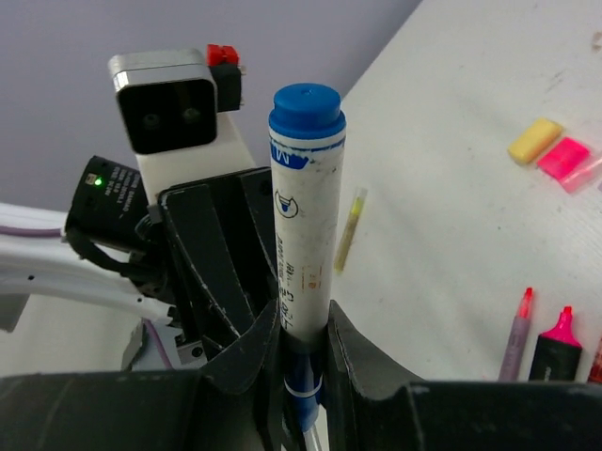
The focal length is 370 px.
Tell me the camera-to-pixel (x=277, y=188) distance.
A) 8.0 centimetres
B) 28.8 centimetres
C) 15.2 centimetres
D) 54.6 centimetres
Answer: A
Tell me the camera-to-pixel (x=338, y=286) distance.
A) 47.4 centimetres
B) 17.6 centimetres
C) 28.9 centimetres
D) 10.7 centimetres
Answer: A
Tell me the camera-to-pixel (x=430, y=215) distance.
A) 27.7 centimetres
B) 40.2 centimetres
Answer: B
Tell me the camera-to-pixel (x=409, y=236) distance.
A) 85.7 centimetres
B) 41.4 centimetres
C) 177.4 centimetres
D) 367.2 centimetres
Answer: B
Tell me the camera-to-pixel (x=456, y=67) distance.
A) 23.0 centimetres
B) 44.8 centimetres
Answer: B
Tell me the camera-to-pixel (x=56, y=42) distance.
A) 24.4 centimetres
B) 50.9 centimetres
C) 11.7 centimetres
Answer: B
